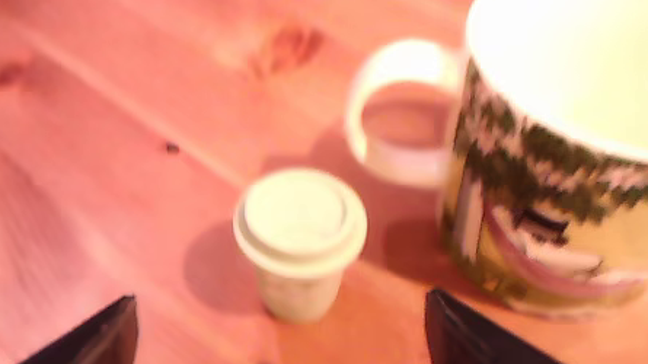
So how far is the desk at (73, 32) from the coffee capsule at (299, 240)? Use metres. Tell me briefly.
roughly 0.18 metres

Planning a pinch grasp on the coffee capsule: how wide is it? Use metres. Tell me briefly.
It measures about 0.04 metres.

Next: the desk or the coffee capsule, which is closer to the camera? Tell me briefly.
Pretty sure it's the coffee capsule.

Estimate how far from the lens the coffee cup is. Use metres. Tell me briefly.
The coffee cup sits about 0.16 metres away.

